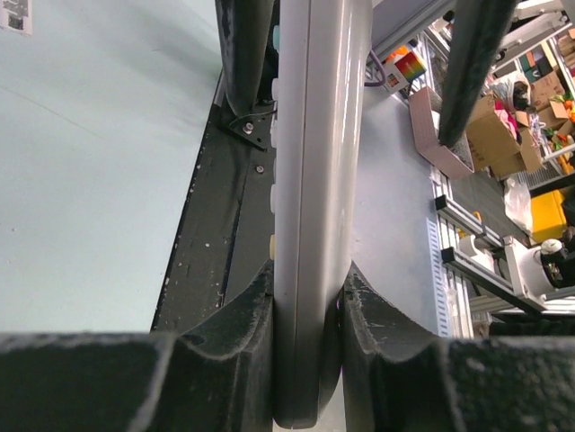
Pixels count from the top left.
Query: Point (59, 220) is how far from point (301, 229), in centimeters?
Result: 30.3
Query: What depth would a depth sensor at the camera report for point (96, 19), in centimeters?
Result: 42.6
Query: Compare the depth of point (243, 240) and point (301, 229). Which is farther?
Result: point (243, 240)
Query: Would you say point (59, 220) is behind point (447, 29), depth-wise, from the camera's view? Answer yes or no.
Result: no
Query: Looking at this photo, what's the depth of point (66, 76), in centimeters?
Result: 38.1
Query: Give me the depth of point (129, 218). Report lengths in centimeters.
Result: 36.9
